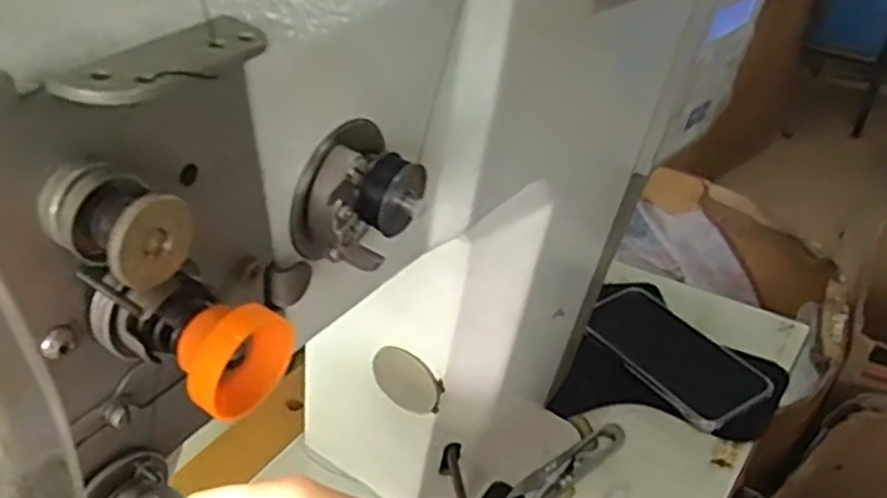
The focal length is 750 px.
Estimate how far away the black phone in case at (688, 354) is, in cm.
65.2
